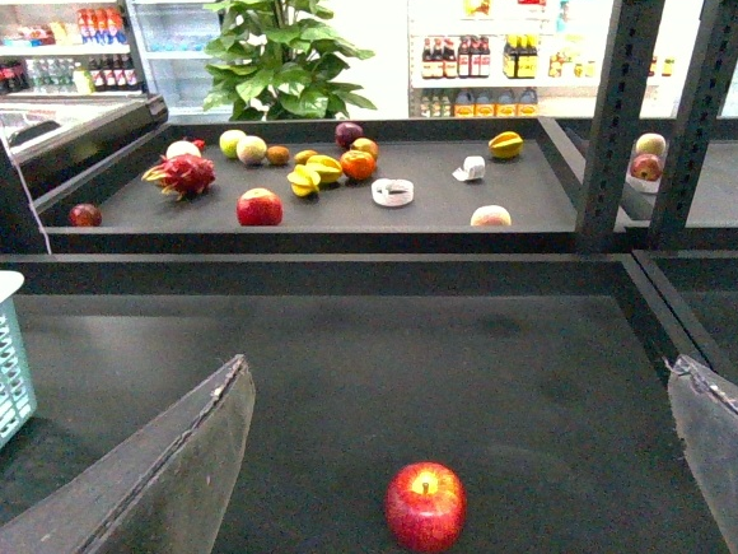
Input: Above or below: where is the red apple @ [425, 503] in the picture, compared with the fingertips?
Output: below
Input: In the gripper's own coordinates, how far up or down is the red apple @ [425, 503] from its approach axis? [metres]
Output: down: 0.358
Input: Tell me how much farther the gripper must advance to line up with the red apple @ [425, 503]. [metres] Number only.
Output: 0.209
